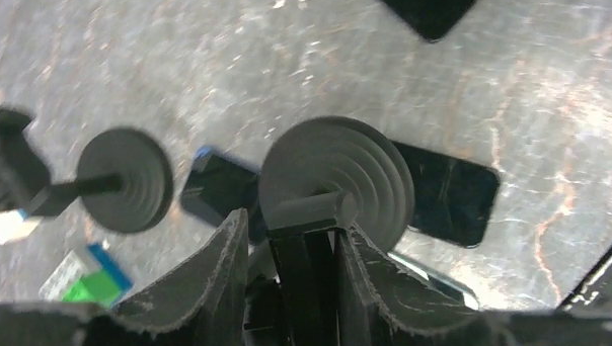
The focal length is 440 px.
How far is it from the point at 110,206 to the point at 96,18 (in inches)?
7.86

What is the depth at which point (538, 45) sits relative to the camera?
1.152 feet

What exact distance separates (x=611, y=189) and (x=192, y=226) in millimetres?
376

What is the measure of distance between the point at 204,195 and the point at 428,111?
0.227 meters

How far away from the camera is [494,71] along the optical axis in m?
0.361

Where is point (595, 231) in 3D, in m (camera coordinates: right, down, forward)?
(0.234, 0.047, 0.353)

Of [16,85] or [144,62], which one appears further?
[16,85]

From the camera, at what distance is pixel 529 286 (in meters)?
0.370

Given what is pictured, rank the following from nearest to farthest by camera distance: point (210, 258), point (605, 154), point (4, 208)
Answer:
point (210, 258) < point (4, 208) < point (605, 154)

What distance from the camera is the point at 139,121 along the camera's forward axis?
0.454 meters

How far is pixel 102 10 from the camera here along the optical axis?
17.87 inches

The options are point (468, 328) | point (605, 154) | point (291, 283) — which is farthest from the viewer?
point (605, 154)

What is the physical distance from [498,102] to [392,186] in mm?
136

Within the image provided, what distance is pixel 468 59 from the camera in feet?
1.200

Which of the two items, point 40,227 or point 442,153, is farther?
point 40,227

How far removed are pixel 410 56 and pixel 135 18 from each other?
0.920 ft

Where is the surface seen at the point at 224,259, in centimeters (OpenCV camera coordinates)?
(-1.8, 1.9, 9.9)

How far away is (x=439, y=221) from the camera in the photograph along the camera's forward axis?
1.233 feet

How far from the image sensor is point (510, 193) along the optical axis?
36.7cm

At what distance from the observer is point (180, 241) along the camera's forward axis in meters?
0.453

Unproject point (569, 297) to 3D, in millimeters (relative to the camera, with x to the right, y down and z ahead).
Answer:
(218, 103, 362)

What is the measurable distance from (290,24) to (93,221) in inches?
11.77

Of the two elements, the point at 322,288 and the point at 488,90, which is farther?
the point at 488,90
